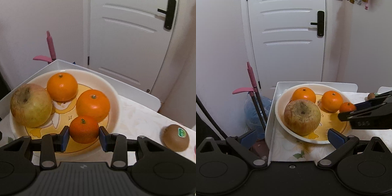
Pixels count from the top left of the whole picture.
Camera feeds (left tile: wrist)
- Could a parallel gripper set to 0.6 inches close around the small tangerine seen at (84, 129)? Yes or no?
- No.
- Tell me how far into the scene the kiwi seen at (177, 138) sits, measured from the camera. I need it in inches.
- 5.9 inches.
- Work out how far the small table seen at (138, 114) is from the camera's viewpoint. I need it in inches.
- 8.8 inches.
